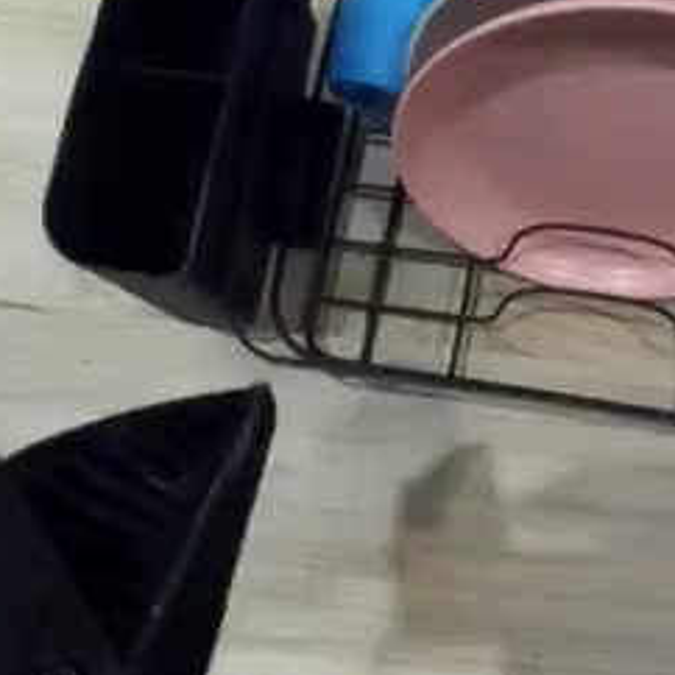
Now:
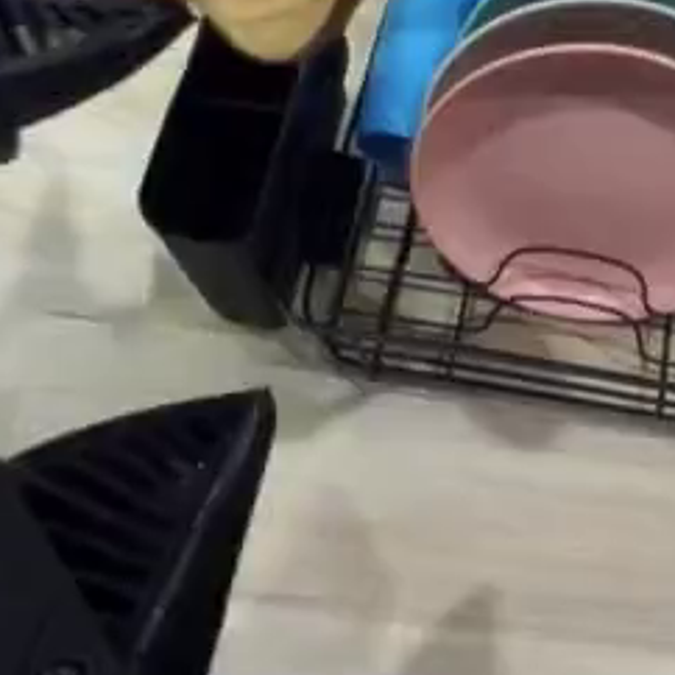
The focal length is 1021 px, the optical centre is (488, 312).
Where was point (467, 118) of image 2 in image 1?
[463, 75]
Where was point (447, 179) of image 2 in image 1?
[443, 143]
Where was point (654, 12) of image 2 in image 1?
out of view
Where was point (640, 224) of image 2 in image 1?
out of view
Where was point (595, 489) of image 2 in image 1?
[624, 506]
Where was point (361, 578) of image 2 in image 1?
[352, 617]
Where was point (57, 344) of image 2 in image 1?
out of view
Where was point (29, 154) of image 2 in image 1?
out of view
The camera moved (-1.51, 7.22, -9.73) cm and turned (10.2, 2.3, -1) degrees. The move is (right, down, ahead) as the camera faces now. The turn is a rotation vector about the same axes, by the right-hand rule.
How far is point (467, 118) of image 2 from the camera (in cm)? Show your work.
Match in image 1: (463, 75)
Lens distortion: small
Corrected for the turn = (463, 75) rotated by (-10.2, -2.3, 1) degrees = (425, 260)
Disparity in y = 260 − 118 = 142 px
Pixels from centre = 260 − 312 = -52 px
Depth = (focal length × move down − pixels from centre × move ahead) / disparity = (1021 × 7.22 − (-52) × (-9.73)) / 142 = (7371.62 − 505.96) / 142 = 6865.66 / 142 = 48.3 cm
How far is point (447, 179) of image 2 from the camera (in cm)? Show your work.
Match in image 1: (443, 143)
Lens distortion: small
Corrected for the turn = (443, 143) rotated by (-10.2, -2.3, 1) degrees = (404, 325)
Disparity in y = 325 − 179 = 146 px
Pixels from centre = 325 − 312 = 13 px
Depth = (focal length × move down − pixels from centre × move ahead) / disparity = (1021 × 7.22 − 13 × (-9.73)) / 146 = (7371.62 − (-126.49)) / 146 = 7498.11 / 146 = 51.4 cm
